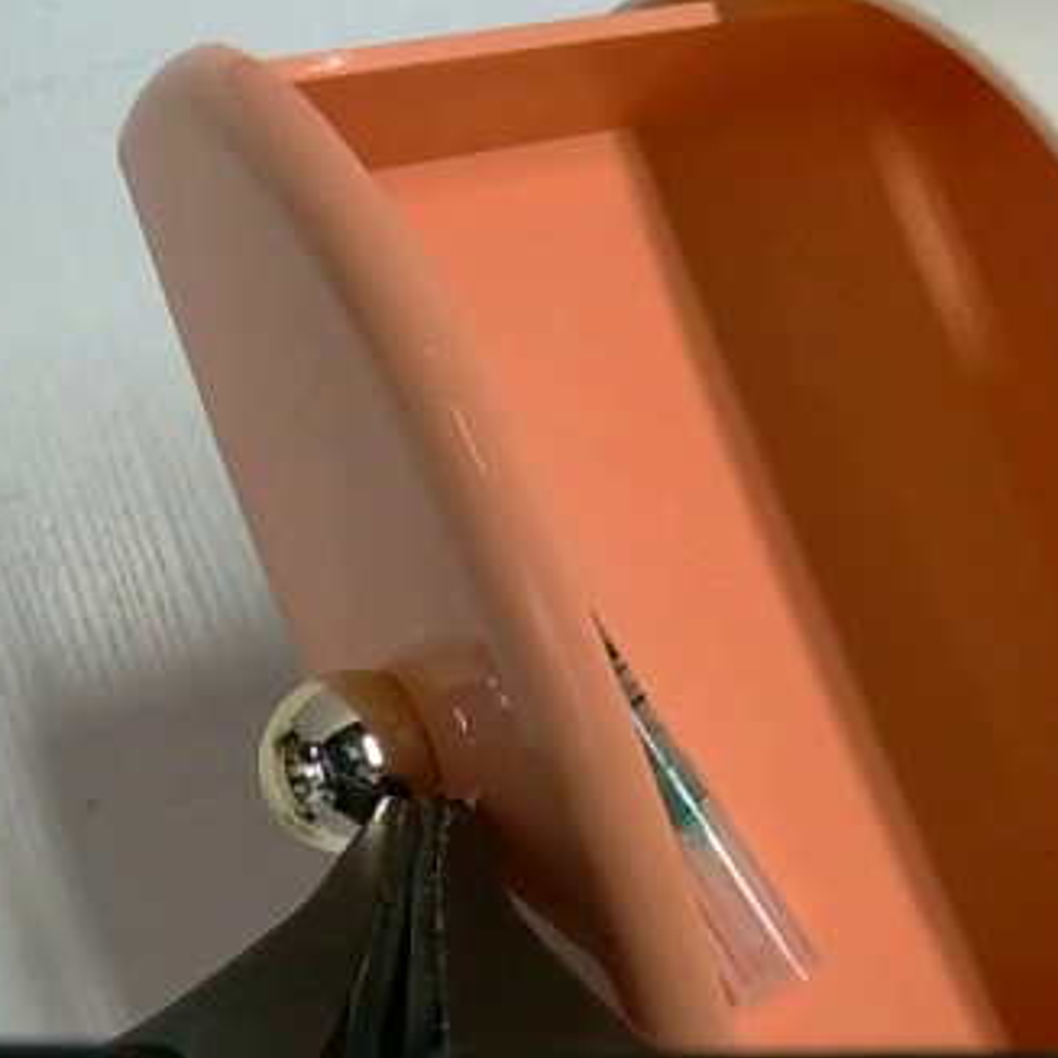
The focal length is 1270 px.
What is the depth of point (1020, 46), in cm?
16.7
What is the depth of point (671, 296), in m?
0.211
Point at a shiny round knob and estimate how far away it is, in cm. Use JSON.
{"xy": [341, 742], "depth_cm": 15.0}
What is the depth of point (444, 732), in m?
0.147
